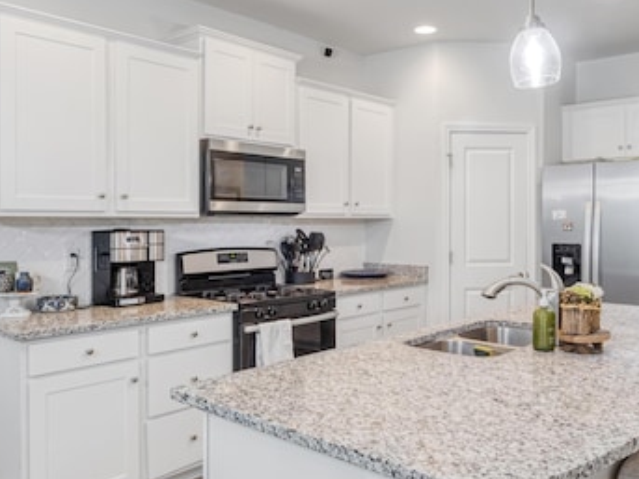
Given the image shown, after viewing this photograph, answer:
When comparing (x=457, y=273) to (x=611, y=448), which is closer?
(x=611, y=448)

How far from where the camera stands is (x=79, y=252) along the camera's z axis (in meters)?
3.29

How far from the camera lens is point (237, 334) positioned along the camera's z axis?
331 centimetres

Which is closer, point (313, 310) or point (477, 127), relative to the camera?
point (313, 310)

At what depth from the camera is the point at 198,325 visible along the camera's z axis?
3158 millimetres

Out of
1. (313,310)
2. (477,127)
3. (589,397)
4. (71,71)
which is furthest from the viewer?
(477,127)

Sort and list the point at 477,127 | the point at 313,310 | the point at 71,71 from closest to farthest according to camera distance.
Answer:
the point at 71,71 → the point at 313,310 → the point at 477,127

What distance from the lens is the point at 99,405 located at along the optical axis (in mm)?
2805

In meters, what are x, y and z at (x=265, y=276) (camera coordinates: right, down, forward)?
(-0.35, 0.25, 4.15)

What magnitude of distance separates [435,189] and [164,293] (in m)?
2.13

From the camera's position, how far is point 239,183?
3668 mm

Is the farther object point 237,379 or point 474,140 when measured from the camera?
point 474,140

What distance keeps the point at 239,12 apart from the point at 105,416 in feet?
8.47

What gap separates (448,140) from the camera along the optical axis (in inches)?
181

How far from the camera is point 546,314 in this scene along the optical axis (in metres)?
2.05

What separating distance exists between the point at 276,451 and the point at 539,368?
84 cm

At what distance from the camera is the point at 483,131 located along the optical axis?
457 centimetres

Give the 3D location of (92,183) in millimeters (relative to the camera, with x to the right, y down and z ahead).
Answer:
(-1081, -267, 3048)

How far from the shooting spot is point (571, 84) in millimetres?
4995

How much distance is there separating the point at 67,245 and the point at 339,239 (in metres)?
2.14

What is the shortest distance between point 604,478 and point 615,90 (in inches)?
156

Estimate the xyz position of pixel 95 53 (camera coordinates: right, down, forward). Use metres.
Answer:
(-1.06, -0.89, 3.04)

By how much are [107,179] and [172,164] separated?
1.25ft
